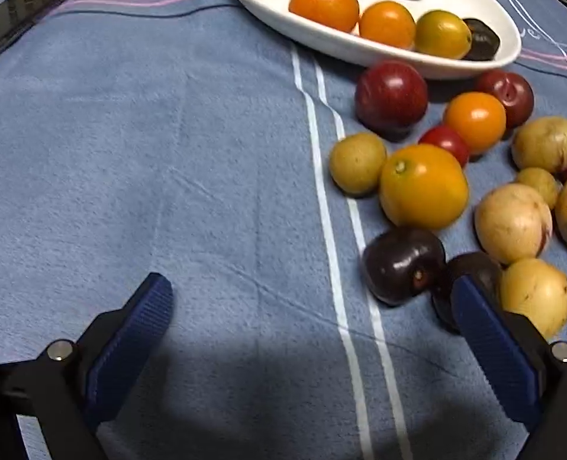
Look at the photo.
<question>Pick the nearer of point [192, 335] and the black phone near [17, 10].
A: point [192, 335]
B: the black phone near [17, 10]</question>
<answer>A</answer>
<question>Which one is less deep in the scene, point [451, 15] or point [374, 335]?
A: point [374, 335]
B: point [451, 15]</question>
<answer>A</answer>
<question>Depth estimate for point [524, 148], please.
A: 83 cm
B: 17 cm
C: 29 cm
D: 49 cm</question>
<answer>B</answer>
